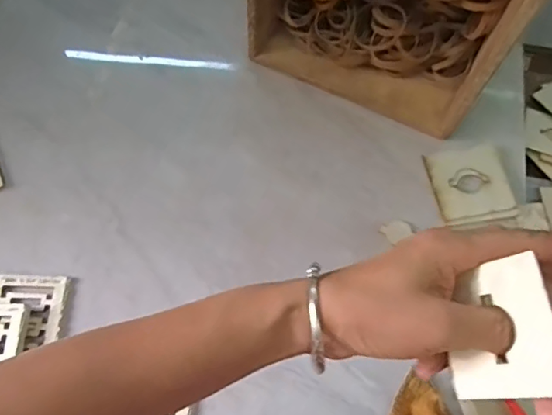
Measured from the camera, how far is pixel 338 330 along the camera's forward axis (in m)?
0.255

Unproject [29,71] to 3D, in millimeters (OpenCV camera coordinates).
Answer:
(-244, -135, 488)

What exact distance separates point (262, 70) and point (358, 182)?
14.2 centimetres

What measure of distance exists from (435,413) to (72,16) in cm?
49.1

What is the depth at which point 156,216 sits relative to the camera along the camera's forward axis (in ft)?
1.397

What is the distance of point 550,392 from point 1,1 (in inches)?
22.10

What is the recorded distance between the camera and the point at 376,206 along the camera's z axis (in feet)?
1.419

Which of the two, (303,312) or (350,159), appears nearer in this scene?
(303,312)

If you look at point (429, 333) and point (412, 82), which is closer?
point (429, 333)

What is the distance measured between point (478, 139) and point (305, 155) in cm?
15.6

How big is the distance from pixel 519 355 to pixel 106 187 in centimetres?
32.8

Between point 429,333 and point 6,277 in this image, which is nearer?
point 429,333

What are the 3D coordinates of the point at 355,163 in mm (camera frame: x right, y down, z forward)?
(69, -39, 449)

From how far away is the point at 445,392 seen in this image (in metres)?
0.386

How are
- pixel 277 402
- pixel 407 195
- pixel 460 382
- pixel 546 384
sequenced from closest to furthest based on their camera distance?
pixel 546 384 → pixel 460 382 → pixel 277 402 → pixel 407 195

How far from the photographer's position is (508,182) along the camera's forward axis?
1.456 feet

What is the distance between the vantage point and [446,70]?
1.510 ft

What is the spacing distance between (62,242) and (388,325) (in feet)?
0.943

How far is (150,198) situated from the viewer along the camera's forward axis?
43.2 centimetres

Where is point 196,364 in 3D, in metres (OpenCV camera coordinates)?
(-0.038, 0.075, 0.247)

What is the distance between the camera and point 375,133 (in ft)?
1.510

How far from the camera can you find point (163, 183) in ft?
1.439

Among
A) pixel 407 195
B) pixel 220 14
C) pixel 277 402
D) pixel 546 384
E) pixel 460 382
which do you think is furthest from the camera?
pixel 220 14
